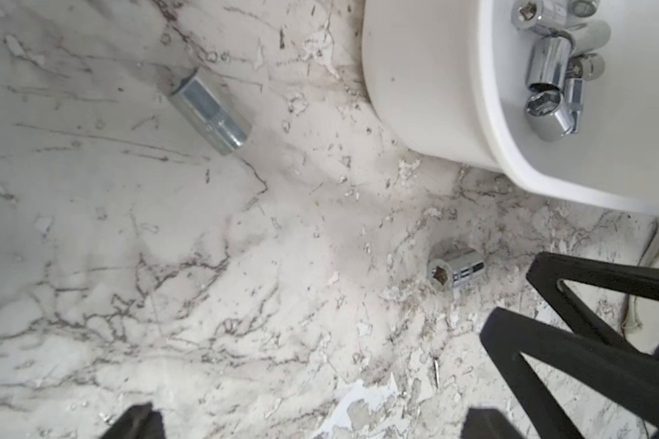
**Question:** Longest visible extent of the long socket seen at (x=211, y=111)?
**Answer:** 2.6 centimeters

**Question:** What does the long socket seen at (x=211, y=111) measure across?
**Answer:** 1.4 centimeters

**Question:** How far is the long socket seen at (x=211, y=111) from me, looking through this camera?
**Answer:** 13.4 centimeters

